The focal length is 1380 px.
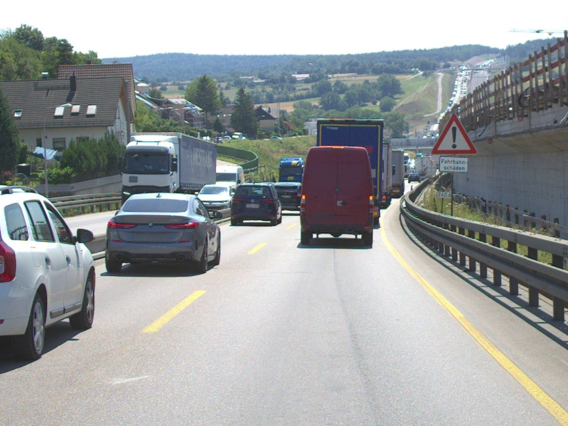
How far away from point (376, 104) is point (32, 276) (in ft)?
137

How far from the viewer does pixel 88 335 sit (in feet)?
46.8

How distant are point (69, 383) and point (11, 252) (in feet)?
4.08

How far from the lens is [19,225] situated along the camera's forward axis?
39.2 feet

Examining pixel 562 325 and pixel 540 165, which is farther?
pixel 540 165

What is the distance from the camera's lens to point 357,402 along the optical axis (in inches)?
386

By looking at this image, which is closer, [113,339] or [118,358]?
[118,358]

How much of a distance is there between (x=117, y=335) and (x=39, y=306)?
8.07 feet

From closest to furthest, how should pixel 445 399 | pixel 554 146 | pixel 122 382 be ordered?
1. pixel 445 399
2. pixel 122 382
3. pixel 554 146

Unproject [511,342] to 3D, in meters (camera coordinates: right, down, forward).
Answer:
(2.29, 1.30, 13.81)

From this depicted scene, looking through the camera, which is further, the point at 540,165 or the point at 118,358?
the point at 540,165

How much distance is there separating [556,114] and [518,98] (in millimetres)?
8489

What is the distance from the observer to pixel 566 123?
37539 mm

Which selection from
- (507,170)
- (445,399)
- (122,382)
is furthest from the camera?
(507,170)

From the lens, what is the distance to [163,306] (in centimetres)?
1760

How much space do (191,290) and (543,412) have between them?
11.6 metres

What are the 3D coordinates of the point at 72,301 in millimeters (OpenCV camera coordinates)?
(-2041, 850, 13317)

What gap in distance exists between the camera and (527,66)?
4389 centimetres

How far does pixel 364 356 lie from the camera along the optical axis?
12556 millimetres

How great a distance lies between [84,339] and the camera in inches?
549

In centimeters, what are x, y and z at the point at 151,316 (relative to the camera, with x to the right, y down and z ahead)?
(-158, 123, 1643)

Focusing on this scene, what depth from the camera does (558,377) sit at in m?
11.3

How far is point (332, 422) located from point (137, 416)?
1.32m
